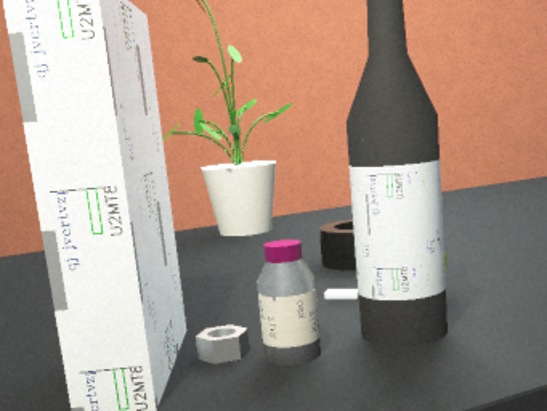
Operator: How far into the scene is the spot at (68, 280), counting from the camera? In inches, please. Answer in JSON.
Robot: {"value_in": 19.6}
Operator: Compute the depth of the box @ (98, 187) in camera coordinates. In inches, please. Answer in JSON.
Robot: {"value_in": 19.3}
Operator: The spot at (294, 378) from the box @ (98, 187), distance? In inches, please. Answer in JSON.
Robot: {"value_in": 7.9}
